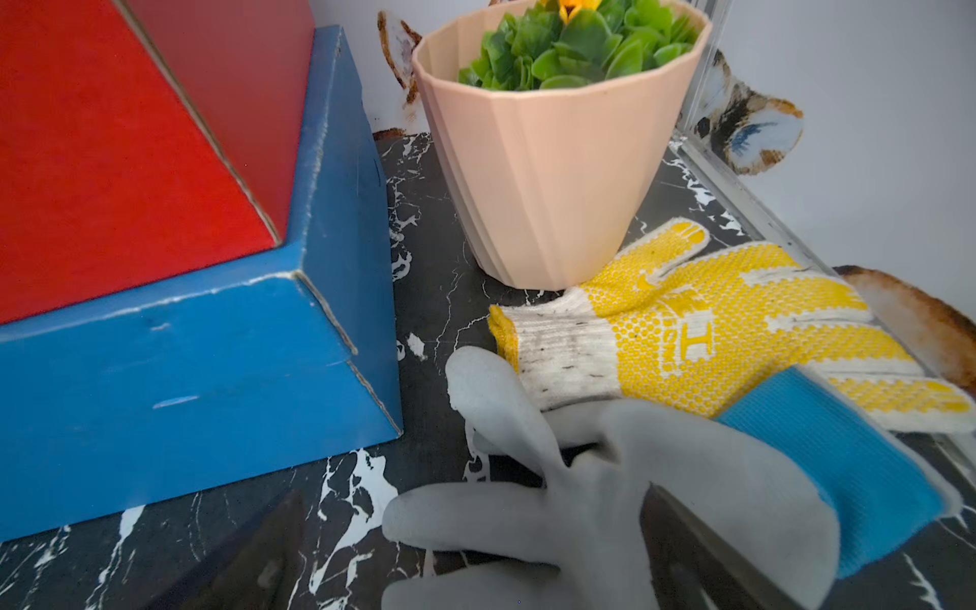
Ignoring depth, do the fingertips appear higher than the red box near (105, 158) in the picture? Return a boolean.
False.
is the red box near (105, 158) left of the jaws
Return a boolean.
True
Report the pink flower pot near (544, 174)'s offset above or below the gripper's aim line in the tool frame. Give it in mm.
71 mm up.
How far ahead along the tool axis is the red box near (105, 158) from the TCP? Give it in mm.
Approximately 12 mm.
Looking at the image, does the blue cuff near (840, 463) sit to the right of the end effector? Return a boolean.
True
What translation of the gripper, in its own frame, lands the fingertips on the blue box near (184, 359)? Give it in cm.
8.8 cm to the left, 2.9 cm up, 2.2 cm forward.
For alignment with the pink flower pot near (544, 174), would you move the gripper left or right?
Right.
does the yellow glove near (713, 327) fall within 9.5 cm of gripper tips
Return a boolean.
False
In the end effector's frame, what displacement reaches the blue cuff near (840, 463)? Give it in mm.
144 mm to the right, 23 mm down, 33 mm forward.
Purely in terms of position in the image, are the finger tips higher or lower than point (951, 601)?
Higher.
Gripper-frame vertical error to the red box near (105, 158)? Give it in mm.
83 mm up.
